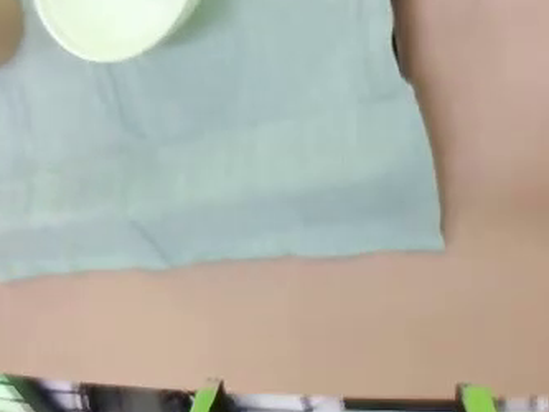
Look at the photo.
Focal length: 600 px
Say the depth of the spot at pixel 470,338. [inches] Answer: 13.8in.
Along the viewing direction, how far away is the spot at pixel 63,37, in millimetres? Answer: 324mm.
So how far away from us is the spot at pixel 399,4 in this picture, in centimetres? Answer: 30.7cm.
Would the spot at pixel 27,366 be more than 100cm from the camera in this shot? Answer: No.
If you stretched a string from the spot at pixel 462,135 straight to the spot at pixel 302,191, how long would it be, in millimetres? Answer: 96mm.
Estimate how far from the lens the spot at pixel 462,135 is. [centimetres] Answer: 31.5cm.
